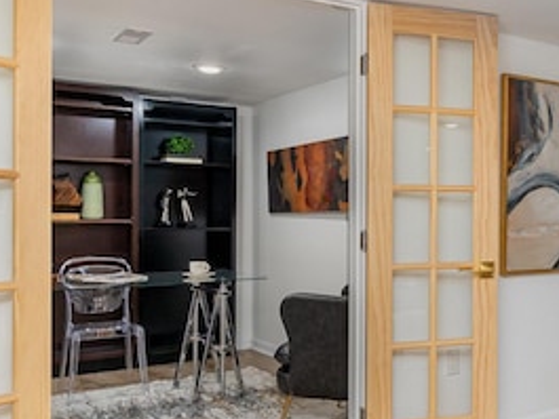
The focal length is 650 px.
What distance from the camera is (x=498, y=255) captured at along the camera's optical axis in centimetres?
336

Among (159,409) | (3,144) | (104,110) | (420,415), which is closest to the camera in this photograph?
(3,144)

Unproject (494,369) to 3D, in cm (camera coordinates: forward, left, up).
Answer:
(311, -108, -81)

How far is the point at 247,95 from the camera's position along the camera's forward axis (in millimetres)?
5741

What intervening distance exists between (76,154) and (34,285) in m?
3.56

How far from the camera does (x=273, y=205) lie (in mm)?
5784

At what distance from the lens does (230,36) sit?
387 cm

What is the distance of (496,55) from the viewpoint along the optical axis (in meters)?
3.12

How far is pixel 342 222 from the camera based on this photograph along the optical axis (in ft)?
15.8

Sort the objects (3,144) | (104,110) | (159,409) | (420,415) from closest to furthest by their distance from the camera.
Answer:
(3,144)
(420,415)
(159,409)
(104,110)

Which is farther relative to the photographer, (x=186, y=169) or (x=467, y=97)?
(x=186, y=169)

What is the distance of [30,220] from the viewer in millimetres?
2448

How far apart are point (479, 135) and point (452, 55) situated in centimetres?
42

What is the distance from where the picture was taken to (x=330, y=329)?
3345 millimetres

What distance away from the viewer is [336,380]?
338 cm

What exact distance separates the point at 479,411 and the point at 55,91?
415cm

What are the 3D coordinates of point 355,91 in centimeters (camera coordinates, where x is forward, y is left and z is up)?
(310, -38, 57)

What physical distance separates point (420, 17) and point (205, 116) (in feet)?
10.8

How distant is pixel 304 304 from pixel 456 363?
83 cm

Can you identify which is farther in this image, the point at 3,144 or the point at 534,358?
the point at 534,358

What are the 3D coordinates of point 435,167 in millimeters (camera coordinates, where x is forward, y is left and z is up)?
(3092, -771, 207)

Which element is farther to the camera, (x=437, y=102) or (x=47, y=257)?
(x=437, y=102)

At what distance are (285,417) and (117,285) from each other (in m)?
1.38
